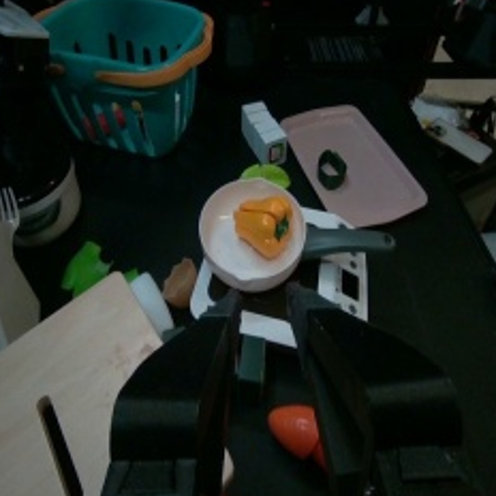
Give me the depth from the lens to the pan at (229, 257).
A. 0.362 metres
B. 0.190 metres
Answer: A. 0.362 metres
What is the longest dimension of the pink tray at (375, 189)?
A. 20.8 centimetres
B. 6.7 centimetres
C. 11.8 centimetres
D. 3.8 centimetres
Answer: A. 20.8 centimetres
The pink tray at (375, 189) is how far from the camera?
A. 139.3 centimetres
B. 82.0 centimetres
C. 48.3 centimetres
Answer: C. 48.3 centimetres
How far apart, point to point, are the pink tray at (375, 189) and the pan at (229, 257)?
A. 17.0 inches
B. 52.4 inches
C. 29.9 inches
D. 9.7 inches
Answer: D. 9.7 inches
